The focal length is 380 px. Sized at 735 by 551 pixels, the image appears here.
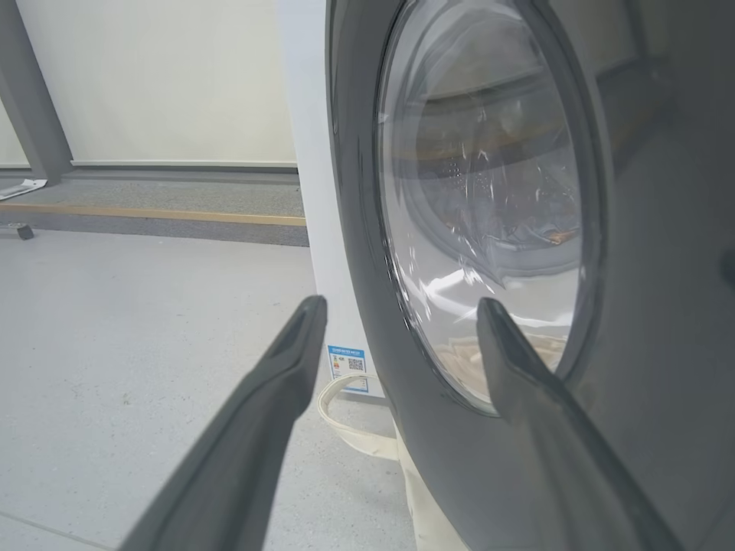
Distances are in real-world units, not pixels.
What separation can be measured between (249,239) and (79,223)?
0.71 meters

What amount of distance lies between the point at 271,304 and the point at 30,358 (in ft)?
1.86

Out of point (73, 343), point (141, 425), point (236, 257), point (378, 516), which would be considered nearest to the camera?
point (378, 516)

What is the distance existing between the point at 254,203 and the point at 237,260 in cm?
22.3

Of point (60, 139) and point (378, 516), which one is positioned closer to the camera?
point (378, 516)

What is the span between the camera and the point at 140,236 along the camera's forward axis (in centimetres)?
153.6

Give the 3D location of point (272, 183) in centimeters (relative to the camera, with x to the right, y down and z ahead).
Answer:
(-36.7, -35.8, 151.0)

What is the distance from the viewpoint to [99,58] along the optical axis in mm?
1474

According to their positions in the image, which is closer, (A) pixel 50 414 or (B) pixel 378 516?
(B) pixel 378 516

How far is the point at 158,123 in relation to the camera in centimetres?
156.8

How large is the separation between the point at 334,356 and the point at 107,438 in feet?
1.51

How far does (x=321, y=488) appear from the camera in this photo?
61.1 centimetres

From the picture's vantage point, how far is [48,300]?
1183 millimetres

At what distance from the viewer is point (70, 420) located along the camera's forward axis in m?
0.79

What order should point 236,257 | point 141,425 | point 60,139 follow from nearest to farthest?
point 141,425, point 236,257, point 60,139

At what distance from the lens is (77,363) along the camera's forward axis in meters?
0.94

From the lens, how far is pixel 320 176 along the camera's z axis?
0.51 m

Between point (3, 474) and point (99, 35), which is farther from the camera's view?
point (99, 35)

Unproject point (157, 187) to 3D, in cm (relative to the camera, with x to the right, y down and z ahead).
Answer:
(-85.4, -36.1, 161.8)

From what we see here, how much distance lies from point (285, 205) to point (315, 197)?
2.834 feet

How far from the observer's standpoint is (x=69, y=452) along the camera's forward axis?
726 mm

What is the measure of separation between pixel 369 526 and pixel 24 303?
3.992 ft

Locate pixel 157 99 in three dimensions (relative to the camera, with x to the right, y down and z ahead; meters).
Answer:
(-0.807, -0.677, 1.507)
